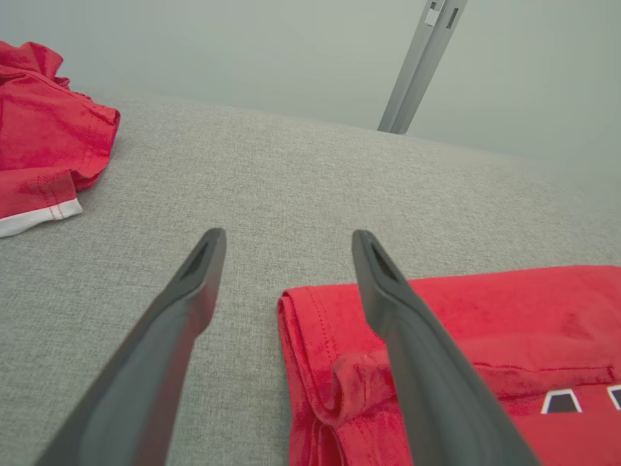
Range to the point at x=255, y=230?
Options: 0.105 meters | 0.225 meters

0.225 meters

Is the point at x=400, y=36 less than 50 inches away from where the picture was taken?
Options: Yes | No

Yes

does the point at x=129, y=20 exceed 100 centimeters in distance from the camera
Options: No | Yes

No

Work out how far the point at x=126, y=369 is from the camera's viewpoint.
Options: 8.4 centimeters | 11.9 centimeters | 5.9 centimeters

5.9 centimeters

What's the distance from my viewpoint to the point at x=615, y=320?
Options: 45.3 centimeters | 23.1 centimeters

23.1 centimeters

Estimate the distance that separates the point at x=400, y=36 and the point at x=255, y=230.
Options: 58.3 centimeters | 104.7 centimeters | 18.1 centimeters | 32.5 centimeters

58.3 centimeters

